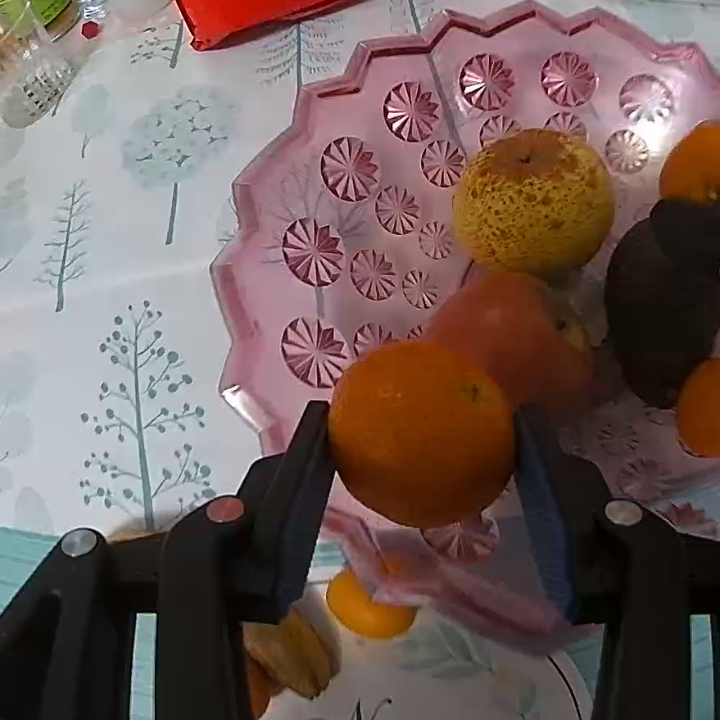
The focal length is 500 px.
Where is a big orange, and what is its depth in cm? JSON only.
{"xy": [421, 434], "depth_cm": 10.2}
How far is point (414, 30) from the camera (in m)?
0.316
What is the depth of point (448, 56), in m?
0.227
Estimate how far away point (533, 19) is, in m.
0.223
